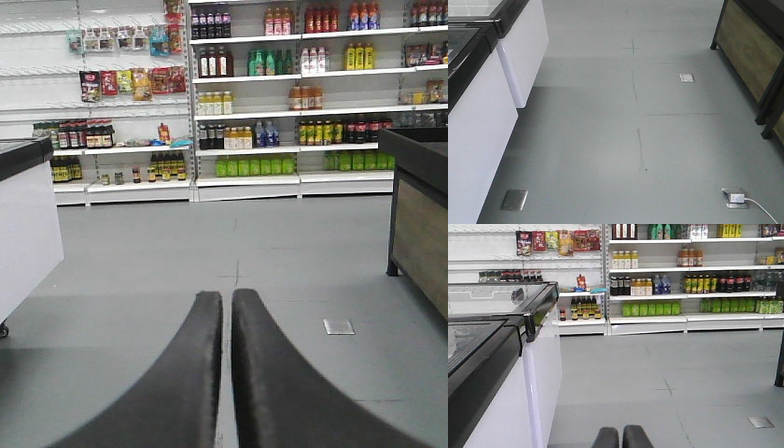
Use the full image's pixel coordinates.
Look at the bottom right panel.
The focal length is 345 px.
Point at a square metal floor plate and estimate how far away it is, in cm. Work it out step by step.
Pixel: (761, 422)
Edge pixels: (750, 422), (771, 422)
Size in the image = 771 - 750 = 21 px
True size ~ 12.6 cm
Distance from the camera = focal length * true size / size in the image = 345 * 12.6 / 21 = 207.0 cm
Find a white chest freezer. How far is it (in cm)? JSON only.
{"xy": [491, 442], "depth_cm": 66.3}
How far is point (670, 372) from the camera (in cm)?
279.3
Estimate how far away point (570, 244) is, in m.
3.870
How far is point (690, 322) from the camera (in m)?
3.919
